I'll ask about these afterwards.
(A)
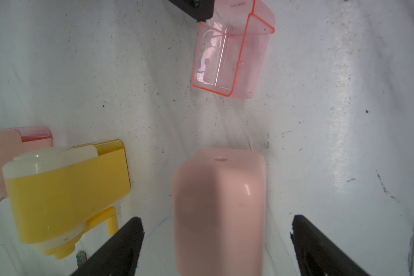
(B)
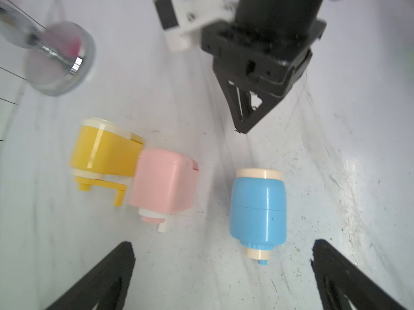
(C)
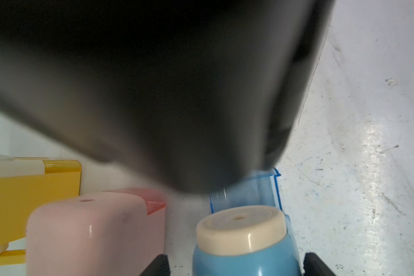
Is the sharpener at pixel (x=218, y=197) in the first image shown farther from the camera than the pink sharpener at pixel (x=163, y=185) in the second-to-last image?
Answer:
no
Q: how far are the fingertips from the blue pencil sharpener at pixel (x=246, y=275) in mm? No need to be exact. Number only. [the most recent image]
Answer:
30
